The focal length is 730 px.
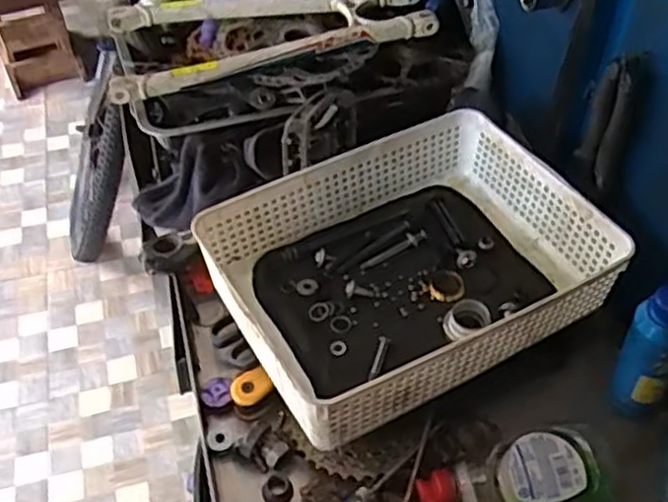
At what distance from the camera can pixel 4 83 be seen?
2397mm

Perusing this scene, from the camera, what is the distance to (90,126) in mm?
1869

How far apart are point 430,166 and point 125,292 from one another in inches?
50.18

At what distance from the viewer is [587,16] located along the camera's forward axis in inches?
26.14

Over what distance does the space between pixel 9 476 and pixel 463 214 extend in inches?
47.93

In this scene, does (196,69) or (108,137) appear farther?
(108,137)

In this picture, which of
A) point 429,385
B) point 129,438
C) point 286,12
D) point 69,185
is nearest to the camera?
point 429,385

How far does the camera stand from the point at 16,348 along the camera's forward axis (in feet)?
5.729

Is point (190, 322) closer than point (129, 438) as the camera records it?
Yes

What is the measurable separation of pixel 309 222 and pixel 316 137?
87 mm

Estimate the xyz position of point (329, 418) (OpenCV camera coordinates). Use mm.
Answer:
(-3, 125, 543)

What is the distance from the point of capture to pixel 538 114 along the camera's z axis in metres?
0.756

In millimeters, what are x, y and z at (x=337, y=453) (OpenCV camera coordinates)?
(3, 171, 615)

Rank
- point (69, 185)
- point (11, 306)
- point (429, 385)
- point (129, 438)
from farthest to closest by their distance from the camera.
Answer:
point (69, 185), point (11, 306), point (129, 438), point (429, 385)

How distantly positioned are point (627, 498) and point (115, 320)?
4.627 ft

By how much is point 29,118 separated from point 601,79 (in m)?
2.070

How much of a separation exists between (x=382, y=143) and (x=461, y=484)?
33.4 cm

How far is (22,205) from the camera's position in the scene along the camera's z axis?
6.710 ft

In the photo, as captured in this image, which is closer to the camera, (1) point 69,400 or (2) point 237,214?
(2) point 237,214

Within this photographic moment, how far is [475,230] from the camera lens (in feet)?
2.411

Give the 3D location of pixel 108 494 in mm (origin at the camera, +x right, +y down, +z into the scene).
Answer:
(-457, 494, 1479)

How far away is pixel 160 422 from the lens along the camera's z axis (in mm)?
1601

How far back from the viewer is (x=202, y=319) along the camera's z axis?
0.749 m
